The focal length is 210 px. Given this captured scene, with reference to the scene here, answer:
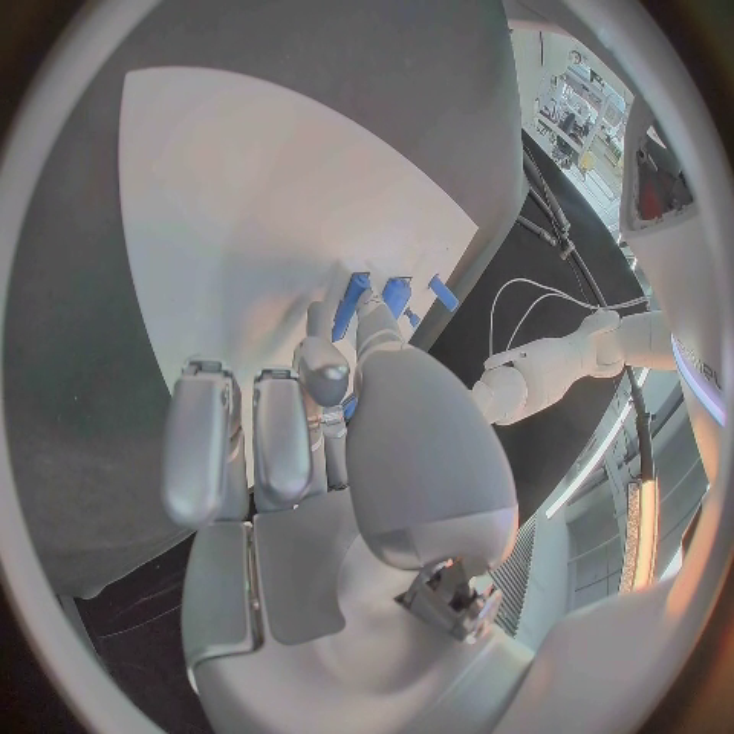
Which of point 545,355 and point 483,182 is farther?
point 545,355

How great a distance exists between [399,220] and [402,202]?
13 mm

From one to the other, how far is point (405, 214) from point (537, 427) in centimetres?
105.6

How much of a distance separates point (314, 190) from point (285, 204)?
15 millimetres

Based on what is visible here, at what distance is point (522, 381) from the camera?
28.9 cm

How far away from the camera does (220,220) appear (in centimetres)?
6.1

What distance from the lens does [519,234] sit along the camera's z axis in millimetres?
516

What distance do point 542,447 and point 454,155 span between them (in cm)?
110.8

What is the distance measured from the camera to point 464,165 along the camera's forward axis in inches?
5.70

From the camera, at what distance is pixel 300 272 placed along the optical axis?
0.108 metres

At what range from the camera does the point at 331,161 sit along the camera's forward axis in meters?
0.076

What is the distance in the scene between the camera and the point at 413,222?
152mm

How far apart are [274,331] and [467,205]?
239 mm

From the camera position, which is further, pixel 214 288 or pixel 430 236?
pixel 430 236

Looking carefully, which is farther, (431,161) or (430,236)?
(430,236)

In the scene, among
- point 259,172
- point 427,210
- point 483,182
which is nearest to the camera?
point 259,172

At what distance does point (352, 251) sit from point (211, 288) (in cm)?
8.6

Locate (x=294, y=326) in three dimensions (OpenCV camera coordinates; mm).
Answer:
(-44, -22, 134)

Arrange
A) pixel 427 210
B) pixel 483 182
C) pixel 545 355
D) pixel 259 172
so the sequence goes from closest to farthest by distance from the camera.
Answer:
pixel 259 172
pixel 427 210
pixel 483 182
pixel 545 355

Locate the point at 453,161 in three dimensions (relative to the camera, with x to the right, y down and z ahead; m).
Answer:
(0.079, -0.140, 0.132)

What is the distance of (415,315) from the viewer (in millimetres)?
249

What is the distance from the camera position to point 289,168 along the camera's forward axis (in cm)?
6.7

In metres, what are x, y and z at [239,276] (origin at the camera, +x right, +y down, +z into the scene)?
(-0.056, -0.033, 0.082)
